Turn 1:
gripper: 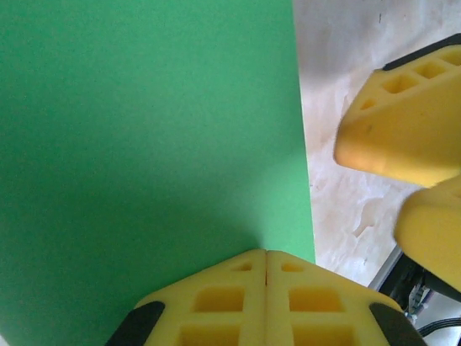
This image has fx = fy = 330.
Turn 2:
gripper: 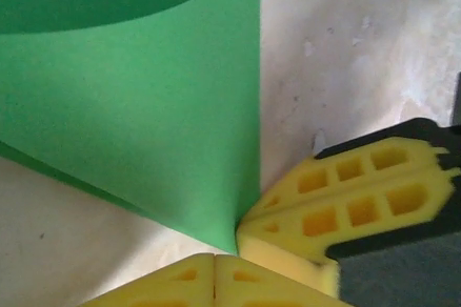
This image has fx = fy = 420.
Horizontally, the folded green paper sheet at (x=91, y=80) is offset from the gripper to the left.
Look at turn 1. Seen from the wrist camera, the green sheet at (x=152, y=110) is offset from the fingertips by 2.0 centimetres to the left.
